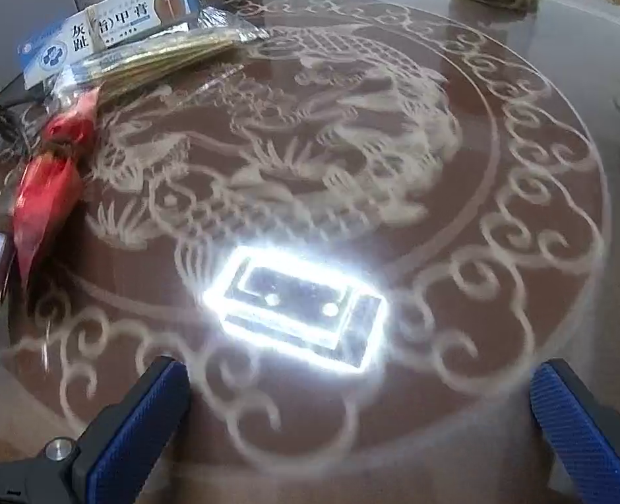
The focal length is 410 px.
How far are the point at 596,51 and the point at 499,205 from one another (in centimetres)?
20.9

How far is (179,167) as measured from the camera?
0.176 m

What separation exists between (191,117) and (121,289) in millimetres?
101

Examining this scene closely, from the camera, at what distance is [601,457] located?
0.061 metres

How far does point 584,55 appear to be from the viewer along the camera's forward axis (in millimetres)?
220

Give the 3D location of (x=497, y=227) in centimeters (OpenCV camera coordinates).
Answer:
(7.0, -0.9, 14.1)

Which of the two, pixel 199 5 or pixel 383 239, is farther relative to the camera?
pixel 199 5

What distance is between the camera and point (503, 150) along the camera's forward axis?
164 millimetres

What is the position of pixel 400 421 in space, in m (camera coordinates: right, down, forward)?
(0.024, 0.048, 0.106)

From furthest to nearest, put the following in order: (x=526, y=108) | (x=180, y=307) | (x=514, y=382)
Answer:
(x=526, y=108) > (x=180, y=307) > (x=514, y=382)

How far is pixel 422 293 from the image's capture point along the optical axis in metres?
0.129

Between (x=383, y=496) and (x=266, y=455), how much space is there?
0.112 ft

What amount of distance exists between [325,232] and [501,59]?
0.172 meters

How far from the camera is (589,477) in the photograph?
2.49 inches

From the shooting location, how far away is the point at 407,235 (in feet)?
0.468

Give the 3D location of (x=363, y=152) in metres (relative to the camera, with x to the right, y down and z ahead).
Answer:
(0.022, -0.042, 0.169)

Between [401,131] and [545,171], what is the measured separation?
0.224 ft

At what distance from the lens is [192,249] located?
0.486 feet

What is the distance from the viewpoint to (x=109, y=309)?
137 millimetres

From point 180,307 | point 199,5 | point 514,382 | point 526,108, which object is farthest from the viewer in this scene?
point 199,5

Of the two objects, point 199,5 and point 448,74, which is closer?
point 448,74

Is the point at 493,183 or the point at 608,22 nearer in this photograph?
the point at 493,183

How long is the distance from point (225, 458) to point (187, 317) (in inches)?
1.91
